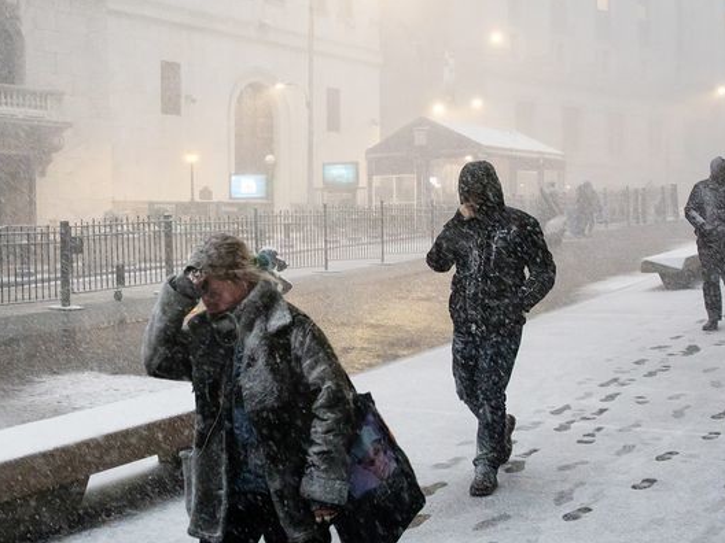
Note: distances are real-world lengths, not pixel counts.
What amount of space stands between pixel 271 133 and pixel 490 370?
42206mm

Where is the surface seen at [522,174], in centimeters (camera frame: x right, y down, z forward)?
(719, -433, 5093)

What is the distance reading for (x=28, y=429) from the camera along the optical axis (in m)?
6.51

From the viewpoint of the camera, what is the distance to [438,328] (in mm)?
15207

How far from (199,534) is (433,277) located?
20.1 m

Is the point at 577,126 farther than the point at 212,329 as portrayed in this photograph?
Yes

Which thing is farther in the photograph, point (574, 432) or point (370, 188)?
point (370, 188)

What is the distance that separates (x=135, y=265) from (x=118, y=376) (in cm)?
975

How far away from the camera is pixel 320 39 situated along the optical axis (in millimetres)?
49830

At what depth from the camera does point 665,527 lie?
226 inches

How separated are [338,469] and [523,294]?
3.41 meters

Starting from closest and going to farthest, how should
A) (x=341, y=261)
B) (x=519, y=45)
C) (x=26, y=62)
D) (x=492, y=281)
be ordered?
(x=492, y=281) < (x=341, y=261) < (x=26, y=62) < (x=519, y=45)

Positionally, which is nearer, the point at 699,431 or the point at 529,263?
the point at 529,263

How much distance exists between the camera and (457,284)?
22.0 ft

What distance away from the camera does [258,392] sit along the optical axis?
337 centimetres

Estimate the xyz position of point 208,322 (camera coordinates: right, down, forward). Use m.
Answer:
(-0.48, 0.16, 3.53)

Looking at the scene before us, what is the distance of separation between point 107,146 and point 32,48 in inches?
171

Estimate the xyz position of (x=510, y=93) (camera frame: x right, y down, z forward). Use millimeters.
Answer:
(8739, -10486, 67391)

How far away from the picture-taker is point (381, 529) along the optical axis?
11.6 feet

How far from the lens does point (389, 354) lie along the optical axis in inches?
502

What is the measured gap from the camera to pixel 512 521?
5965 mm

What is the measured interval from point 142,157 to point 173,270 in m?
22.3

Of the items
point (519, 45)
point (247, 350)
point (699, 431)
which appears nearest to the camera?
point (247, 350)
